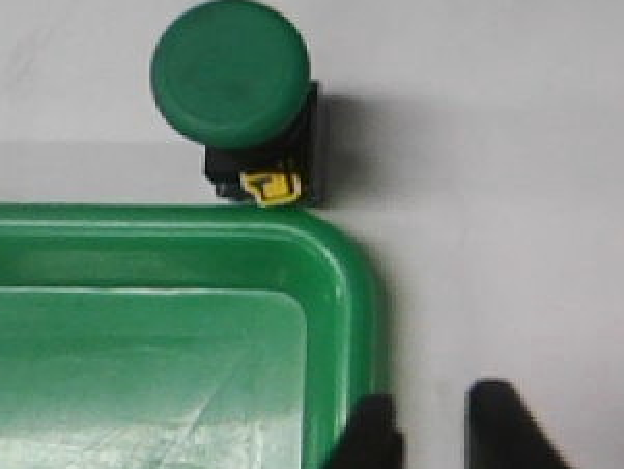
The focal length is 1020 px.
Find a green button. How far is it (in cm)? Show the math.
Pixel: (231, 67)
Edge pixels: (152, 74), (309, 74)
Apparent size = 309 - 152 = 157 px
Physical size ~ 3.8 cm
Distance = focal length * physical size / apparent size = 1020 * 3.8 / 157 = 24.7 cm
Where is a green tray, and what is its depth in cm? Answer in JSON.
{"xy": [46, 418], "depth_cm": 30.0}
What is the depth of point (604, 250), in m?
0.312
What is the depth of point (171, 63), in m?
0.247
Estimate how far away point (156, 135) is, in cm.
32.0
